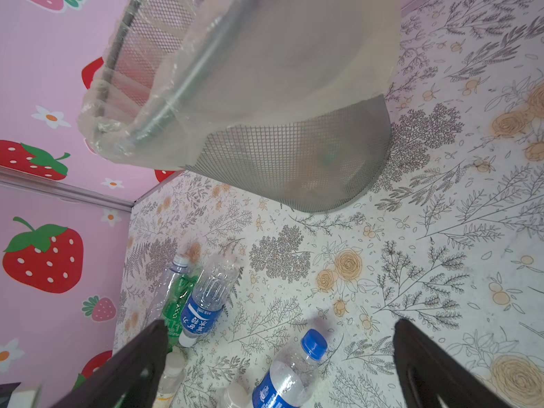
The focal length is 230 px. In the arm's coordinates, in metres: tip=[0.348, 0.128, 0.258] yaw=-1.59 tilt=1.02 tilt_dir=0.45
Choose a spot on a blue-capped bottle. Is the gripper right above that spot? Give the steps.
Blue-capped bottle: pixel (285, 388)
Spot straight below the gripper: (399, 314)
Offset right in the picture ≈ -0.134 m
Offset up in the picture ≈ -0.079 m
Picture right, in the arm's axes = (cos(yaw), sin(yaw)) = (cos(-1.59), sin(-1.59)) = (-0.019, -1.000)
Picture up, in the arm's axes = (-sin(yaw), cos(yaw)) = (1.000, -0.019)
Move = offset right × picture right + offset up × picture up = -0.134 × (-0.019, -1.000) + (-0.079) × (1.000, -0.019) = (-0.076, 0.136) m
Goal = tip + move = (0.348, 0.128) + (-0.076, 0.136) = (0.272, 0.264) m
Distance to move = √((-0.076)² + 0.136²) = 0.156 m
Lined up (within 0.02 m)? 0.156 ≥ 0.02, so no
